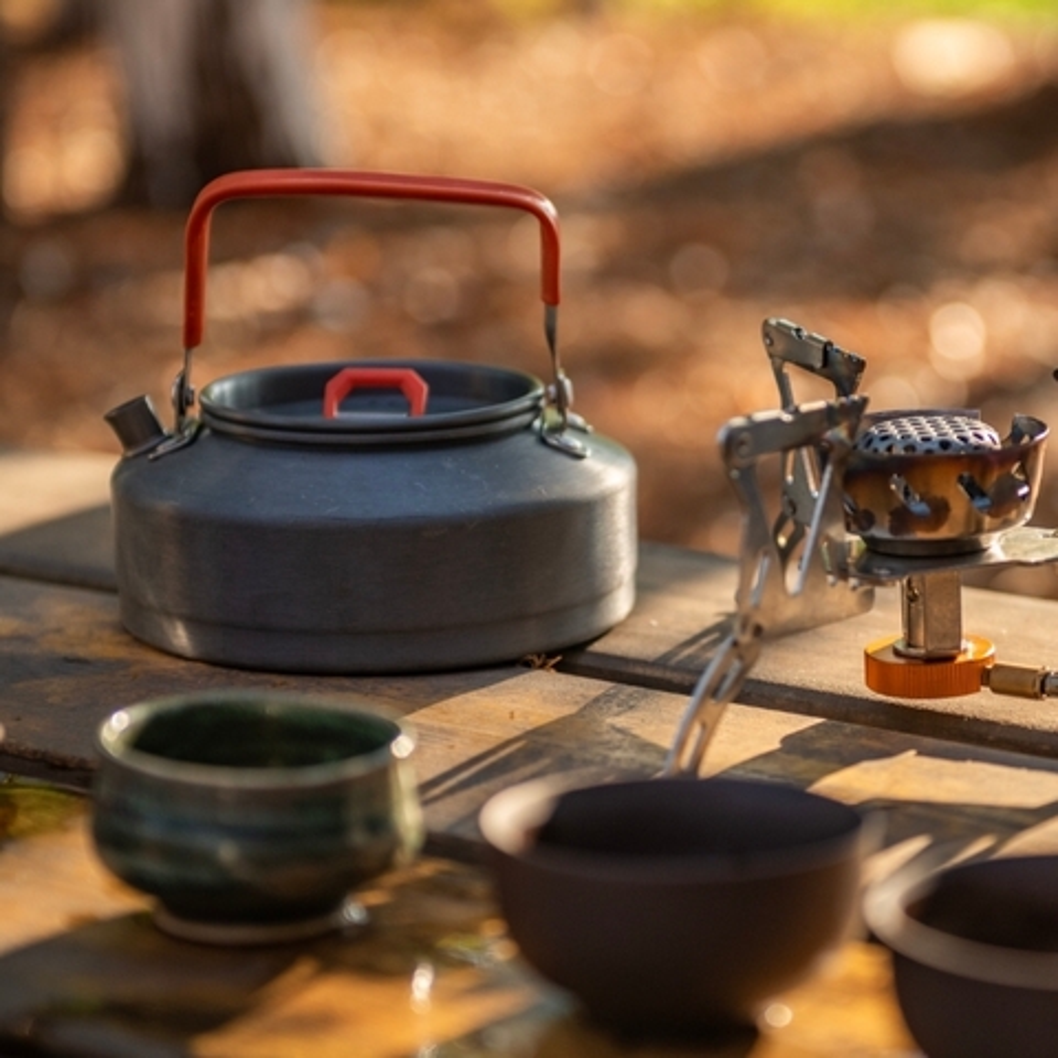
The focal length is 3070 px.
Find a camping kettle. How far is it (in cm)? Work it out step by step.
Pixel: (371, 492)
Edge pixels: (115, 479), (631, 501)
Apparent size = √((631 − 115)² + (501 − 479)²) = 516 px
Real size ≈ 15.4 cm
Distance from the camera = focal length × real size ÷ apparent size = 3070 × 15.4 ÷ 516 = 91.6 cm
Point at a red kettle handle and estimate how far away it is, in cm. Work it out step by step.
Pixel: (351, 188)
Edge pixels: (188, 228), (549, 201)
Apparent size = √((549 − 188)² + (228 − 201)²) = 362 px
Real size ≈ 10.8 cm
Distance from the camera = focal length × real size ÷ apparent size = 3070 × 10.8 ÷ 362 = 91.6 cm
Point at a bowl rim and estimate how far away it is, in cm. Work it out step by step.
Pixel: (664, 865)
Edge pixels: (479, 825), (871, 847)
Apparent size = √((871 − 479)² + (847 − 825)²) = 393 px
Real size ≈ 8.5 cm
Distance from the camera = focal length × real size ÷ apparent size = 3070 × 8.5 ÷ 393 = 66.4 cm
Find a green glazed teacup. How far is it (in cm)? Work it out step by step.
Pixel: (252, 810)
Edge pixels: (93, 818), (415, 805)
Apparent size = √((415 − 93)² + (818 − 805)²) = 322 px
Real size ≈ 7.3 cm
Distance from the camera = focal length × real size ÷ apparent size = 3070 × 7.3 ÷ 322 = 69.6 cm
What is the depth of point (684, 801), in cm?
68.9
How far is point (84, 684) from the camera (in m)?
0.92
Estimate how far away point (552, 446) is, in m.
0.94
